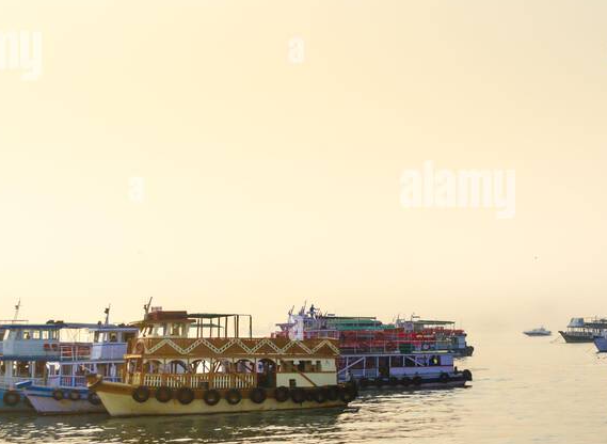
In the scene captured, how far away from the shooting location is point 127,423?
76545 mm

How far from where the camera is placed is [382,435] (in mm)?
67095

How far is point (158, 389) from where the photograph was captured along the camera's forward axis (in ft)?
260

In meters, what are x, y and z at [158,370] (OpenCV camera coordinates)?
(-9.88, 10.31, 80.17)

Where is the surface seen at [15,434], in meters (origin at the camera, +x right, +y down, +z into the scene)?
(-17.50, 13.12, 72.46)

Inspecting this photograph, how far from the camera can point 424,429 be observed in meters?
71.0

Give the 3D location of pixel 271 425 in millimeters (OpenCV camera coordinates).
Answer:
(-2008, 13138, 73871)

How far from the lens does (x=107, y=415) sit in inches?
3219

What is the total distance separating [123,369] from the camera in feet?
270

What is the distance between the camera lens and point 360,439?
65.0m

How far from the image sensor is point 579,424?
7209 centimetres

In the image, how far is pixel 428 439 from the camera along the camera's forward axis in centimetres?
6486
